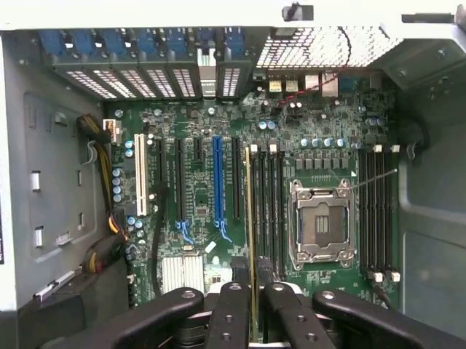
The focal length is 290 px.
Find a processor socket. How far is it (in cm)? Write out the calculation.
Position in the image: (321, 212)
Opposite edges: (321, 189), (322, 262)
Span in pixels = sqrt((322 - 321)**2 + (262 - 189)**2) = 73 px
Actual span ~ 8.3 cm
Depth = focal length * actual span / span in pixels = 290 * 8.3 / 73 = 33.0 cm
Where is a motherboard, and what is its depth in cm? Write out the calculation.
Position in the image: (277, 181)
Opposite edges: (114, 198), (396, 191)
Span in pixels = sqrt((396 - 114)**2 + (198 - 191)**2) = 282 px
Actual span ~ 31.9 cm
Depth = focal length * actual span / span in pixels = 290 * 31.9 / 282 = 32.8 cm
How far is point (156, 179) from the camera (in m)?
0.316
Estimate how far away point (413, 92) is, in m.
0.302
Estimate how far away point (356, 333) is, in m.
0.091
